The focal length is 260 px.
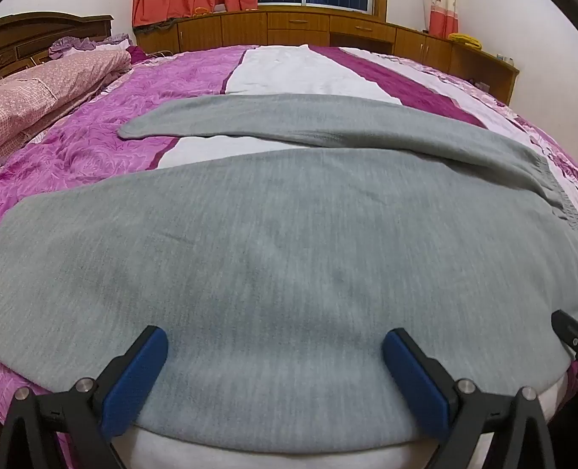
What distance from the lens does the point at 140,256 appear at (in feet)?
0.36

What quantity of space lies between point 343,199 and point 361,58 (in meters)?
0.97

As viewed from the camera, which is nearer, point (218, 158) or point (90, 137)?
point (218, 158)

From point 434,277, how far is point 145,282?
0.463ft

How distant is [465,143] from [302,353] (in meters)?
0.30

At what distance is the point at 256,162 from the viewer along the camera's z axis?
17.0 centimetres

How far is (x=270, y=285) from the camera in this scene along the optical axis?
106mm

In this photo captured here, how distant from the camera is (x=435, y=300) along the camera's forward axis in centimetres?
10.7

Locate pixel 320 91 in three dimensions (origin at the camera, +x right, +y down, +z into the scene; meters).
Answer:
(0.052, -0.225, 0.364)

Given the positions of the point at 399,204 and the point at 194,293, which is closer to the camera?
the point at 194,293

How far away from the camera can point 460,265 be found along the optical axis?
122mm

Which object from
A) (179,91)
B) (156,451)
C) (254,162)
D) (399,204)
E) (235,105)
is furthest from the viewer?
(179,91)

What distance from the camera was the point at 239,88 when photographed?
38.7 centimetres

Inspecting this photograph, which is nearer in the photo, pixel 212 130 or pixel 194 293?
pixel 194 293

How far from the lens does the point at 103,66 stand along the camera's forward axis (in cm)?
53.6

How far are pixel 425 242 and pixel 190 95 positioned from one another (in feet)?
1.39

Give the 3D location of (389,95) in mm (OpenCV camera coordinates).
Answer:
(174, -243, 381)

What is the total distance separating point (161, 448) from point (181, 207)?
0.385 feet

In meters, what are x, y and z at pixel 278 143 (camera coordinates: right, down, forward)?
(-0.008, -0.079, 0.214)

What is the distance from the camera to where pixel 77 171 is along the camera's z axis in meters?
0.18

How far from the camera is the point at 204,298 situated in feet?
0.33

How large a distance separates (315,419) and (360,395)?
0.72 inches

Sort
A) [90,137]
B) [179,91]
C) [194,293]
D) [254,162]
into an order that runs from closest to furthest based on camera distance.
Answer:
[194,293] < [254,162] < [90,137] < [179,91]
